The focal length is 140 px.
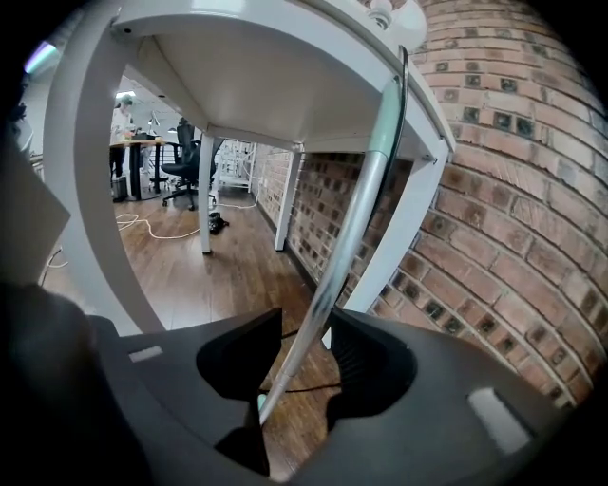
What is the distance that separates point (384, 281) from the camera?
346 millimetres

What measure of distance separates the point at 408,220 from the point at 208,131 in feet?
2.790

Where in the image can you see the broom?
[347,238]

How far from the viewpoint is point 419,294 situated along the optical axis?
309 millimetres

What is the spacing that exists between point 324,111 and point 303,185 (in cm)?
53.8

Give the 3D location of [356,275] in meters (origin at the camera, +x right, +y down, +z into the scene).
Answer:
(0.187, 0.133, 0.505)

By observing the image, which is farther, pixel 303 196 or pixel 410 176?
pixel 303 196

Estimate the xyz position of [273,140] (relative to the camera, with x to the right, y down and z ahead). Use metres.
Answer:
(-0.181, -0.549, 0.679)

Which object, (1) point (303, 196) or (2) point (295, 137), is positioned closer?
(2) point (295, 137)

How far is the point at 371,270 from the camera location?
0.346m

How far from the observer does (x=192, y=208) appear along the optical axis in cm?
129.5

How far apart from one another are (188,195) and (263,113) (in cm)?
157.9

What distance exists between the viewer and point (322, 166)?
669 mm

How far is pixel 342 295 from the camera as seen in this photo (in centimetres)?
56.5

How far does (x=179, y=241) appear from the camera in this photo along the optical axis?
81.0cm

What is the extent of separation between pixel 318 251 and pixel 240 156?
8.328ft

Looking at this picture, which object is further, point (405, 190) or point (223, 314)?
point (223, 314)

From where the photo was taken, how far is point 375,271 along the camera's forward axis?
0.341 metres
